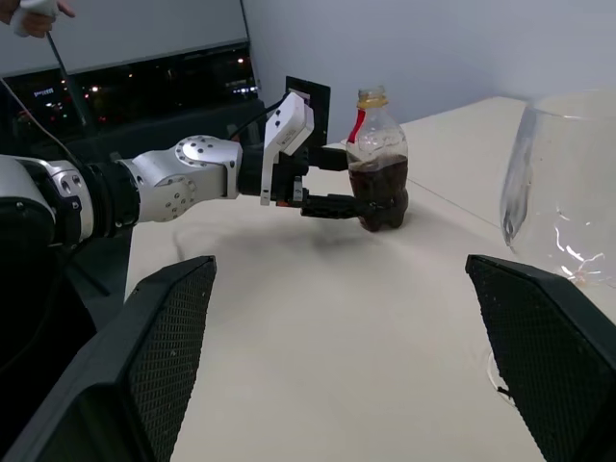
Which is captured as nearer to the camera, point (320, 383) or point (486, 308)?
point (486, 308)

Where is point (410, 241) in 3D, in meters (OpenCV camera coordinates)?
(0.122, 0.008, 0.419)

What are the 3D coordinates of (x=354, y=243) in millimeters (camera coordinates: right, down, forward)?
(62, 11, 431)

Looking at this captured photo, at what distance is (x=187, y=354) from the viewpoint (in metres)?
0.081

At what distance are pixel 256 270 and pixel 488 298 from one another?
33.3cm

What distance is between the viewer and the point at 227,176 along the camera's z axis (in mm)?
395

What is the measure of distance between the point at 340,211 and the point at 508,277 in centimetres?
33.4

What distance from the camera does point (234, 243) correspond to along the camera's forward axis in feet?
1.537

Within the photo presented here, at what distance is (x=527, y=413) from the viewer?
0.251 ft

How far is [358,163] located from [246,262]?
0.540 feet

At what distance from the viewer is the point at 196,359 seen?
0.287 ft

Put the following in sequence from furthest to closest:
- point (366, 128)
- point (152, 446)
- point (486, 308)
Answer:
point (366, 128)
point (486, 308)
point (152, 446)

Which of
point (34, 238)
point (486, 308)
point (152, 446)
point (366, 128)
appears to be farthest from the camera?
point (366, 128)

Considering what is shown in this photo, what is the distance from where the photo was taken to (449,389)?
0.857ft

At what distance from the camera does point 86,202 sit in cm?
32.6

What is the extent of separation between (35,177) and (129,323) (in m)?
0.313

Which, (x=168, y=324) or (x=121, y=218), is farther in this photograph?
(x=121, y=218)

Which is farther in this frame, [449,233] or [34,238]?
[449,233]

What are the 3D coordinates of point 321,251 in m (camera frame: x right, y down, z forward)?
(0.024, 0.020, 0.425)

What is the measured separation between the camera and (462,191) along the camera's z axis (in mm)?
492

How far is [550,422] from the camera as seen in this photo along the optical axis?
70mm

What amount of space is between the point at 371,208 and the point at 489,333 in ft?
1.096

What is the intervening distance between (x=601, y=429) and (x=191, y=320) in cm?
7.6
